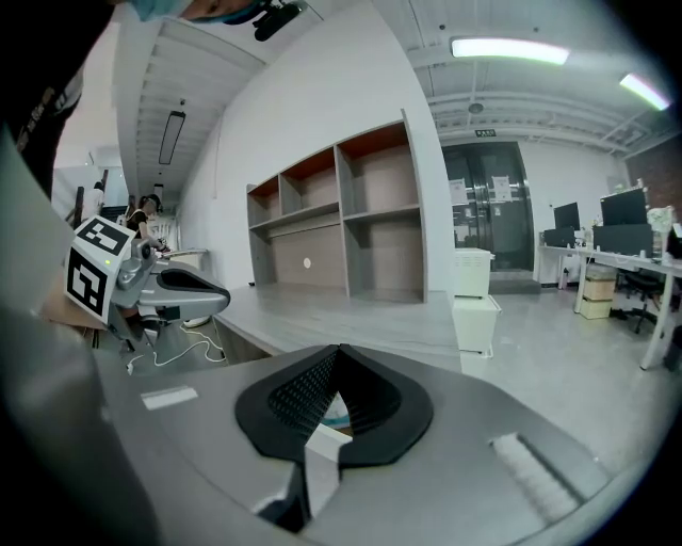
the surface at (x=239, y=157) distance from viewpoint (inches) = 41.7
the surface at (x=279, y=338) camera depth (inches) = 12.1
Euclidean distance the surface at (x=482, y=350) to the surface at (x=269, y=171) (inches) = 64.2
sensor-to-surface at (x=295, y=237) distance (inches) = 32.3
